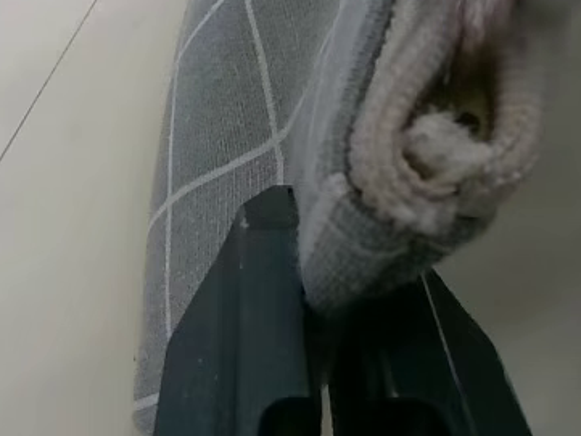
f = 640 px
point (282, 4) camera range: 0.13 m.
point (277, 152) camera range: 0.12 m.
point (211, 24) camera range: 0.15 m.
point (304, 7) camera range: 0.13 m.
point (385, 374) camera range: 0.06 m.
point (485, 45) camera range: 0.06 m.
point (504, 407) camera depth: 0.06 m.
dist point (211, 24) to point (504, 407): 0.12 m.
